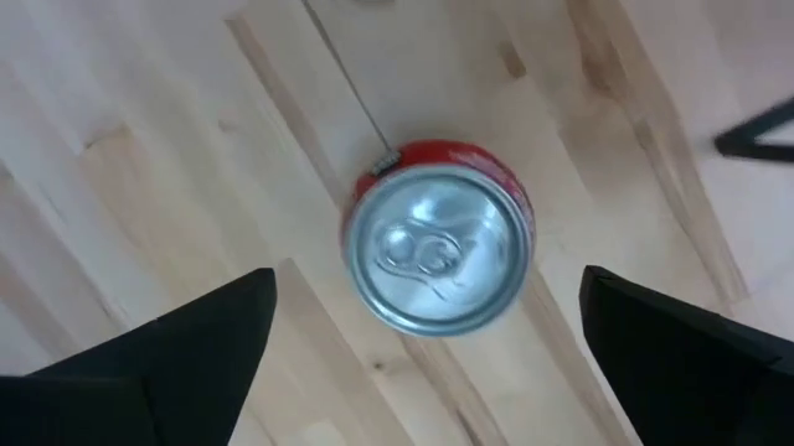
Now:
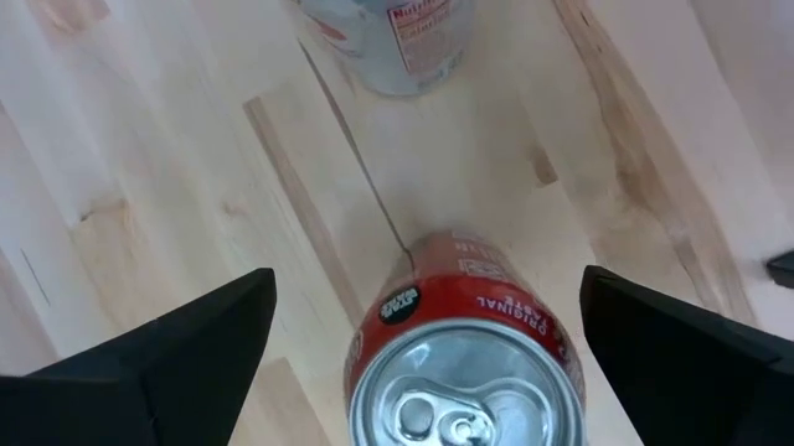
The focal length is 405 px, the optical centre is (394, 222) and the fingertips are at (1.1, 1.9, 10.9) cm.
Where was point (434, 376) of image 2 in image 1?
[413, 215]
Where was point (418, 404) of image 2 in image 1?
[401, 238]
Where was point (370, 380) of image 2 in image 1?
[363, 220]
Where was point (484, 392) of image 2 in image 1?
[453, 226]
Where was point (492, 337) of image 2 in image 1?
[461, 183]
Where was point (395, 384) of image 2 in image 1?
[382, 223]
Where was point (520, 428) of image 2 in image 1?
[482, 253]
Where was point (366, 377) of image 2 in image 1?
[359, 218]
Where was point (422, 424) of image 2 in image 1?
[404, 252]
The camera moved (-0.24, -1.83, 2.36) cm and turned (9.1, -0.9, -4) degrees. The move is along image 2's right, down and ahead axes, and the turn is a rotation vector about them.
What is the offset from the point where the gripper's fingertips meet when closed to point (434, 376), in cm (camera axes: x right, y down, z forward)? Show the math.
In image 1: (413, 215)
Lens distortion: small
Without the rotation = (413, 215) rotated by (-9.1, 0.9, 4) degrees = (418, 281)
Disparity in y = 281 - 376 = -95 px
Pixels from centre = 281 - 222 = 59 px
Depth = (focal length × move down - pixels from centre × move ahead) / disparity = (405 × (-1.83) - 59 × 2.36) / (-95) = (-741.15 - 139.24) / (-95) = -880.39 / (-95) = 9.3 cm
Right of the camera = (x - centre x) × depth / focal length = (434 - 394) × 9.3 / 405 = 0.9 cm
Down from the camera = (y - centre y) × depth / focal length = (376 - 222) × 9.3 / 405 = 3.5 cm
From the fingertips = (right, down, depth) - fingertips = (0.9, 3.5, 9.3) - (1.1, 1.9, 10.9) = (-0.2, 1.6, -1.6) cm
Would the fingertips close on that exact spot? maybe
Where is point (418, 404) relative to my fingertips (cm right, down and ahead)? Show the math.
In image 1: (401, 238)
Lens distortion: small
Without the rotation = (401, 238) rotated by (-9.1, 0.9, 4) degrees = (404, 304)
Disparity in y = 304 - 404 = -100 px
Pixels from centre = 304 - 222 = 82 px
Depth = (focal length × move down - pixels from centre × move ahead) / disparity = (405 × (-1.83) - 82 × 2.36) / (-100) = (-741.15 - 193.52) / (-100) = -934.67 / (-100) = 9.3 cm
Right of the camera = (x - centre x) × depth / focal length = (418 - 394) × 9.3 / 405 = 0.6 cm
Down from the camera = (y - centre y) × depth / focal length = (404 - 222) × 9.3 / 405 = 4.2 cm
From the fingertips = (right, down, depth) - fingertips = (0.6, 4.2, 9.3) - (1.1, 1.9, 10.9) = (-0.5, 2.3, -1.6) cm
Would the fingertips close on that exact spot? maybe
